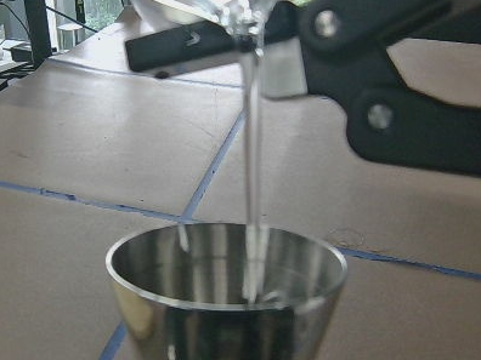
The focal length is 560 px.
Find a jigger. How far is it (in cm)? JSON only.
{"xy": [190, 309], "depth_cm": 16.7}
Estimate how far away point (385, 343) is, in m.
0.453
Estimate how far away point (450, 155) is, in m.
0.109
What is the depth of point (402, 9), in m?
0.109
